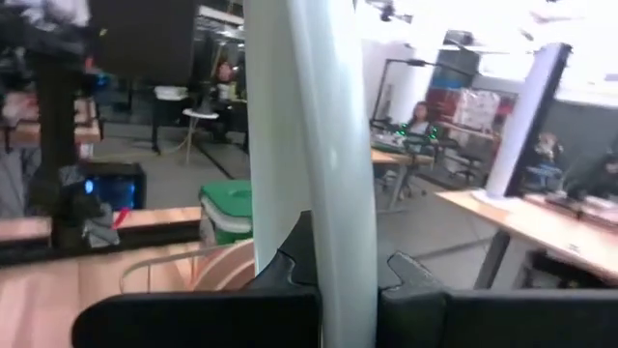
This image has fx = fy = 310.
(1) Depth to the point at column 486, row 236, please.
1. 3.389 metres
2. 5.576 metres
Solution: 1
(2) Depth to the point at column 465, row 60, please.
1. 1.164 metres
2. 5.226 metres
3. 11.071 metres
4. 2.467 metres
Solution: 2
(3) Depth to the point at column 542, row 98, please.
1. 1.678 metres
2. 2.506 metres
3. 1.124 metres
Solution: 1
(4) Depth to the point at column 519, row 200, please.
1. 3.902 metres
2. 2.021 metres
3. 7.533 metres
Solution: 2
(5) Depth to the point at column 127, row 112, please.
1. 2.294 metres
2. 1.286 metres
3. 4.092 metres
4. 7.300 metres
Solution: 3
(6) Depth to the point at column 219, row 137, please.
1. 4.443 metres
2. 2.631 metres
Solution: 1
